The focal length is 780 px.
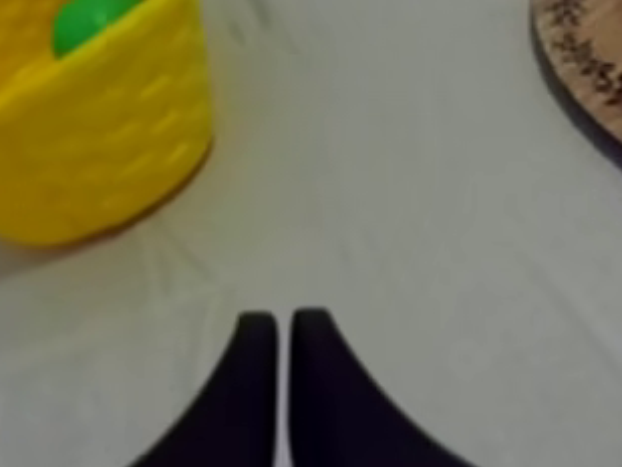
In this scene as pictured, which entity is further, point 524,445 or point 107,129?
point 107,129

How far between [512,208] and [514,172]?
0.02 m

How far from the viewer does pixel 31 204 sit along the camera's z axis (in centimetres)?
38.3

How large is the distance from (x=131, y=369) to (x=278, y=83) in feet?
0.66

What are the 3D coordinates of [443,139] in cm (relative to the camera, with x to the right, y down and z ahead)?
(7.0, -4.9, 40.4)

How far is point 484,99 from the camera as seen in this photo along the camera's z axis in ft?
1.36

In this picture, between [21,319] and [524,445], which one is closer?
[524,445]

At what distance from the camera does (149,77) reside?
364mm

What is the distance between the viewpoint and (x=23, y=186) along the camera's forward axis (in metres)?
0.37

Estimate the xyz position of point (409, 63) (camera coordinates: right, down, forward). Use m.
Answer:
(0.059, -0.100, 0.450)

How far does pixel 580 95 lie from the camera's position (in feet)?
1.24

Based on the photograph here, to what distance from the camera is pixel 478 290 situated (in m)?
0.34

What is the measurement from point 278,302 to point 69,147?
0.12m

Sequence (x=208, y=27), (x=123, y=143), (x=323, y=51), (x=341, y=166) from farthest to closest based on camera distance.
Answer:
(x=208, y=27) → (x=323, y=51) → (x=341, y=166) → (x=123, y=143)

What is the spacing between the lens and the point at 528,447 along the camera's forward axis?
0.950ft

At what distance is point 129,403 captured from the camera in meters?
0.35

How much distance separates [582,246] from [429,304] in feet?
0.25

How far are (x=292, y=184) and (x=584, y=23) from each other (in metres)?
0.19

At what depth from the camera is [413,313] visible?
0.34m

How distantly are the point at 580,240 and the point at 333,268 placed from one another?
118mm

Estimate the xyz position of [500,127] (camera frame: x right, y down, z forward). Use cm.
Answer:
(9.9, -5.4, 39.7)

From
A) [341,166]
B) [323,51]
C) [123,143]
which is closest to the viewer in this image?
[123,143]

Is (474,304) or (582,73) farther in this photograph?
(582,73)
